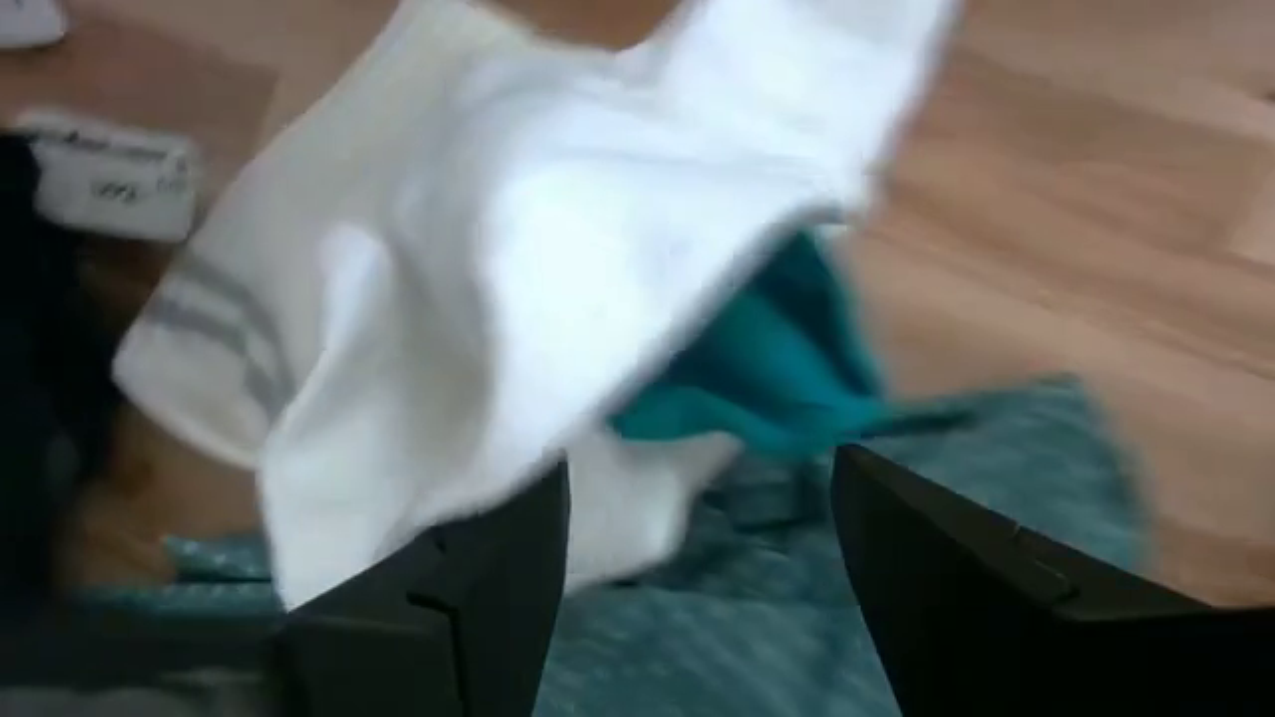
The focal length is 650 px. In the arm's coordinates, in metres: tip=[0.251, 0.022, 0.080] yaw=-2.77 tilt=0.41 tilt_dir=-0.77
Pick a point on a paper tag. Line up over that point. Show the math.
Paper tag: at (122, 170)
Going straight down, the gripper lands at: (736, 421)
Error right in the picture ≈ -0.224 m
Error up in the picture ≈ 0.089 m
Picture right, in the arm's axes = (cos(yaw), sin(yaw)) = (cos(-2.77), sin(-2.77)) = (-0.932, -0.363)
Picture up, in the arm's axes = (-sin(yaw), cos(yaw)) = (0.363, -0.932)
Move = error right · picture right + error up · picture up = -0.224 · (-0.932, -0.363) + 0.089 · (0.363, -0.932) = (0.241, -0.002) m
New position = tip + move = (0.251, 0.022) + (0.241, -0.002) = (0.492, 0.020) m
Length of the move = √(0.241² + (-0.002)²) = 0.241 m
Already lined up (within 0.02 m)? 0.241 ≥ 0.02, so no
